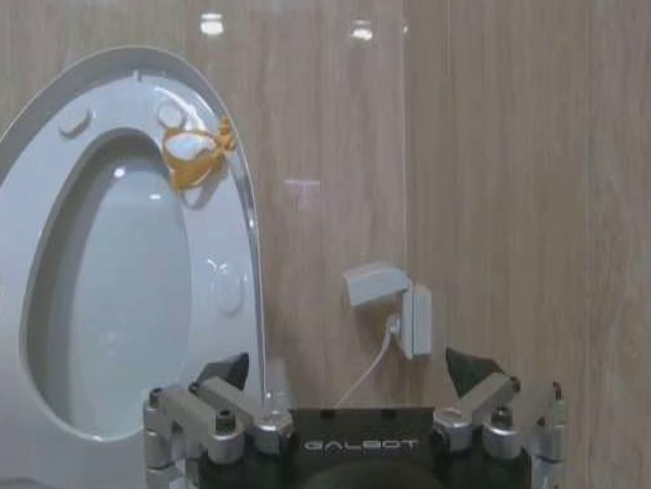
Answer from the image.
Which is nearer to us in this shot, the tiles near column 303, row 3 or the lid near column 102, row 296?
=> That would be the lid.
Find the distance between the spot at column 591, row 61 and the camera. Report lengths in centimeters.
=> The camera is 33.4 centimetres from the spot at column 591, row 61.
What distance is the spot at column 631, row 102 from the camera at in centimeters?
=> Depth: 29.6 centimetres.
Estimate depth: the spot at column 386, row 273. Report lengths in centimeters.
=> Maybe 78.0 centimetres.
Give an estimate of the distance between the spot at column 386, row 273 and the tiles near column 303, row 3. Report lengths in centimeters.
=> Looks like 47.0 centimetres.
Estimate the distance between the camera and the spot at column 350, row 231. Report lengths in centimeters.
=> 86.7 centimetres, roughly.
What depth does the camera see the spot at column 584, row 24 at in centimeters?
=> Somewhere near 34.2 centimetres.
